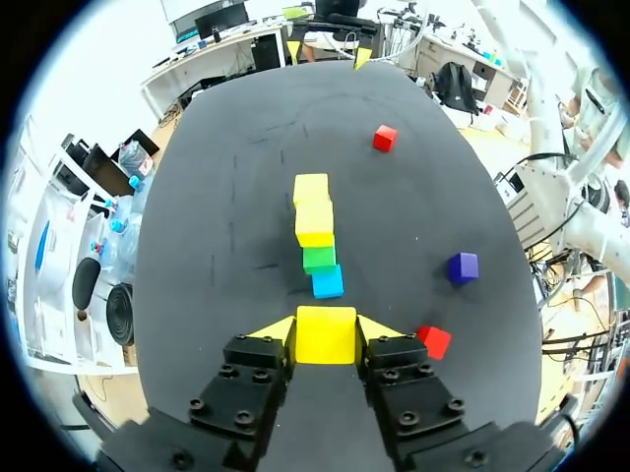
lens-to-pixel (174, 184) distance ... 313 millimeters
lens-to-pixel (467, 161) distance ... 309 millimeters
lens-to-pixel (436, 369) distance ... 190 millimeters
lens-to-pixel (399, 140) distance ... 326 millimeters
lens-to-pixel (501, 254) distance ... 239 millimeters
